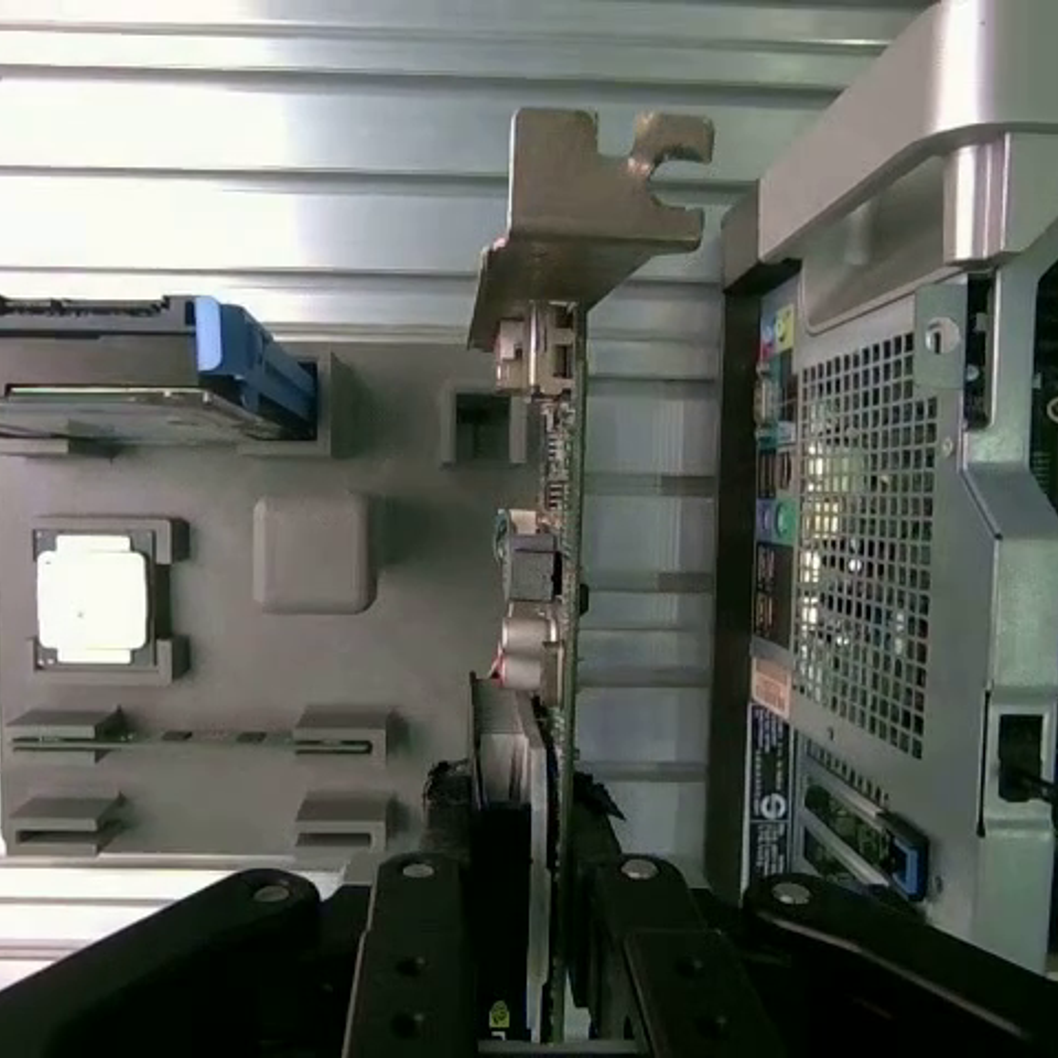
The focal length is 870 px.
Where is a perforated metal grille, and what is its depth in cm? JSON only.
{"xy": [867, 430], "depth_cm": 25.1}
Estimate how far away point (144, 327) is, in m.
0.198
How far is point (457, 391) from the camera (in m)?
0.309
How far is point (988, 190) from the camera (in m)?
0.193
